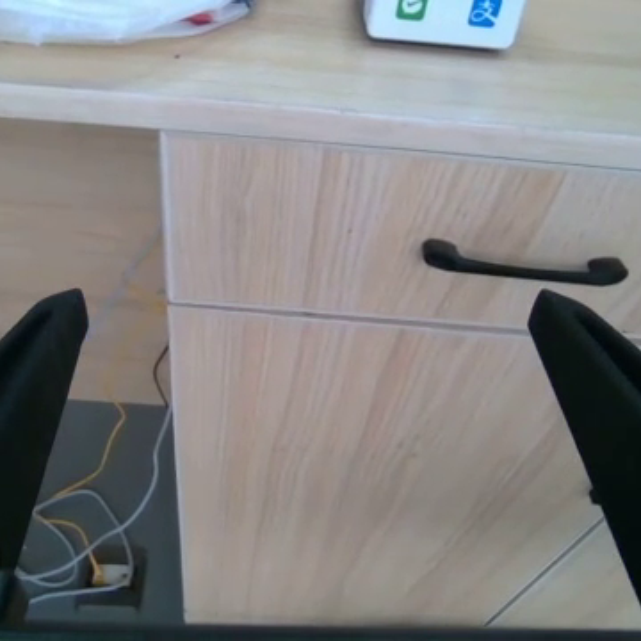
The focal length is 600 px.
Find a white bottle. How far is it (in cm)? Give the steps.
Pixel: (451, 27)
Edges: (367, 24), (519, 24)
Apparent size = 519 - 367 = 152 px
Physical size ~ 9.3 cm
Distance from the camera = focal length * physical size / apparent size = 600 * 9.3 / 152 = 36.7 cm
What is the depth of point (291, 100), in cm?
32.2
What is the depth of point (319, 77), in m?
0.343
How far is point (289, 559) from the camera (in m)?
0.722
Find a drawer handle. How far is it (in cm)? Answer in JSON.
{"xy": [604, 273], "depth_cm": 35.5}
